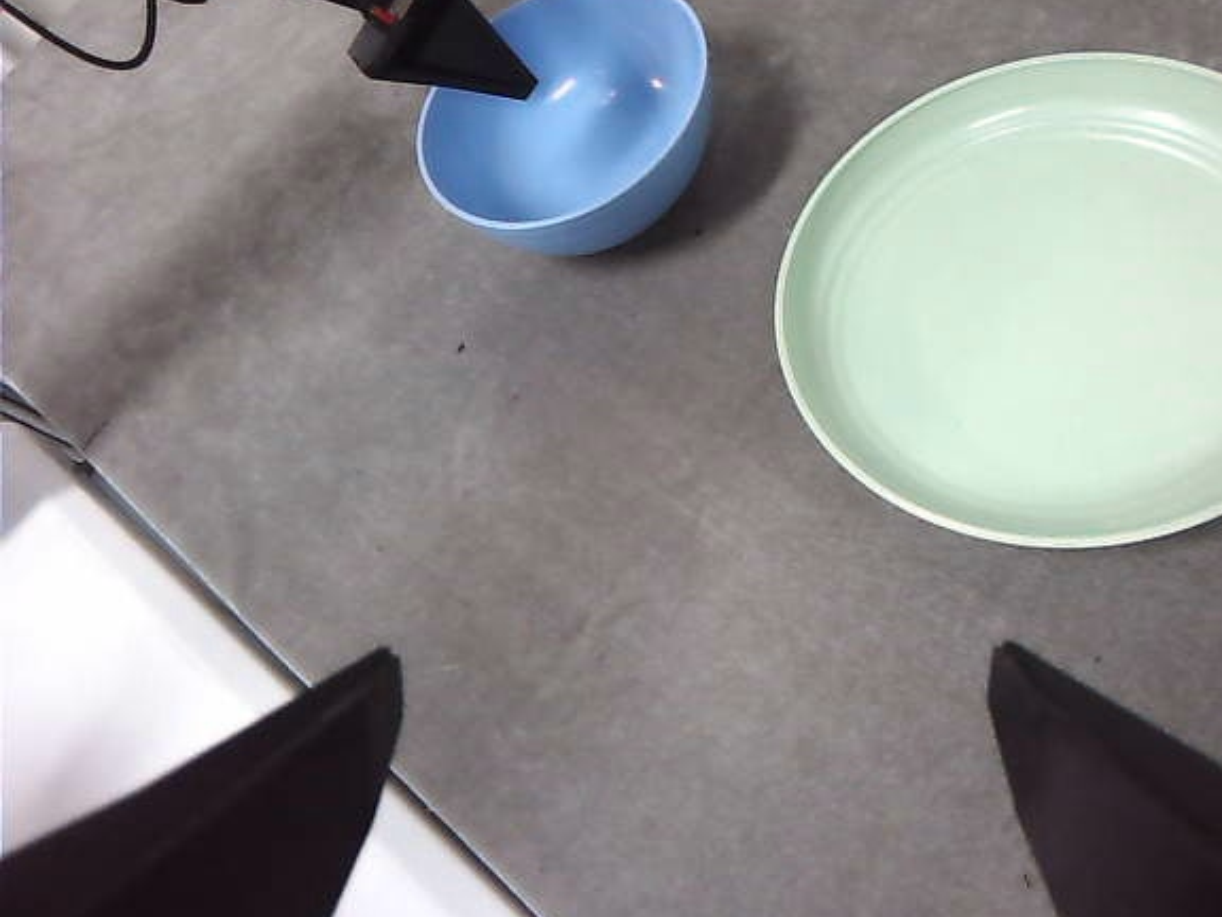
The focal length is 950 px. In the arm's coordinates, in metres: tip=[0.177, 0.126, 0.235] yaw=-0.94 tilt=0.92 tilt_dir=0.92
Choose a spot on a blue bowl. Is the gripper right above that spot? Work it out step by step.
Blue bowl: at (569, 113)
Spot straight below the gripper: (928, 850)
Gap right in the picture ≈ -0.133 m
Gap up in the picture ≈ 0.330 m
Picture right, in the arm's axes = (cos(yaw), sin(yaw)) = (cos(-0.94), sin(-0.94)) = (0.590, -0.808)
Picture up, in the arm's axes = (-sin(yaw), cos(yaw)) = (0.808, 0.590)
Move = gap right × picture right + gap up × picture up = -0.133 × (0.590, -0.808) + 0.330 × (0.808, 0.590) = (0.188, 0.302) m
Goal = tip + move = (0.177, 0.126) + (0.188, 0.302) = (0.365, 0.428) m
Distance to move = √(0.188² + 0.302²) = 0.356 m
Lined up (within 0.02 m)? 0.356 ≥ 0.02, so no
